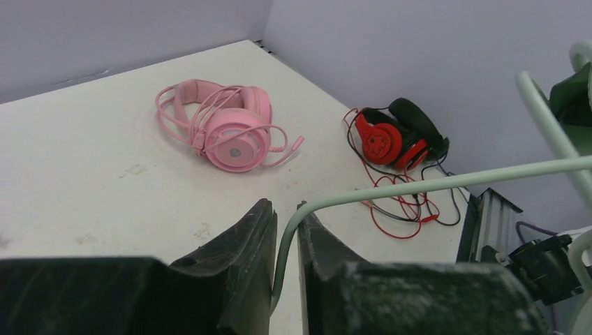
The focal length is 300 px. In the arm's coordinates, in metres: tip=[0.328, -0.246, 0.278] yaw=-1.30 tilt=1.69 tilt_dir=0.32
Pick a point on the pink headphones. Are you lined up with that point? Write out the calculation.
Pink headphones: at (227, 130)
Where the gripper would land, going straight down: below the image
Gap right in the image: about -0.040 m
Gap up in the image: about 0.263 m
Image right, in the arm's axes = (cos(yaw), sin(yaw)) = (cos(-1.30), sin(-1.30)) = (0.267, -0.964)
Image up, in the arm's axes = (-sin(yaw), cos(yaw)) = (0.964, 0.267)
Move = gap right * image right + gap up * image up = -0.040 * (0.267, -0.964) + 0.263 * (0.964, 0.267) = (0.243, 0.109) m
New position = tip + move = (0.328, -0.246) + (0.243, 0.109) = (0.571, -0.137) m
Length of the move = sqrt(0.243^2 + 0.109^2) = 0.266 m
Lined up (within 0.02 m)? 0.266 >= 0.02, so no
